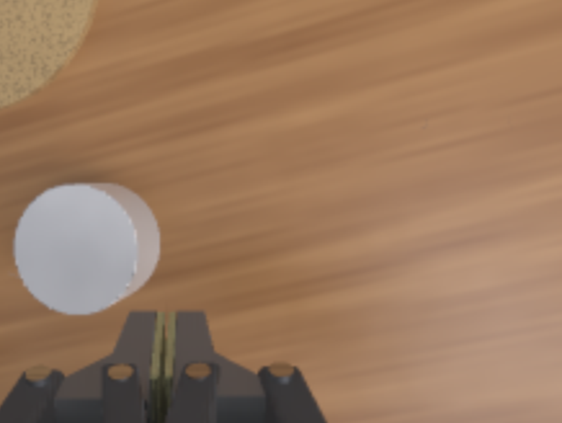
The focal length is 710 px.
Input: I want to know how far the cylinder at 86,246 is from point 24,186. Tell me briefly.
Output: About 1.7 inches, straight-line.
Input: Estimate the distance that separates point 6,58 and point 192,65. Tell me briefly.
Output: roughly 2.3 inches
Input: Give me the range from the camera to the cylinder at 86,246. Tell me briefly.
Output: I'd say 7.7 inches.
Input: how far away is point 462,313 from point 137,308
Tell me briefly.
Output: Estimated: 3.8 inches.
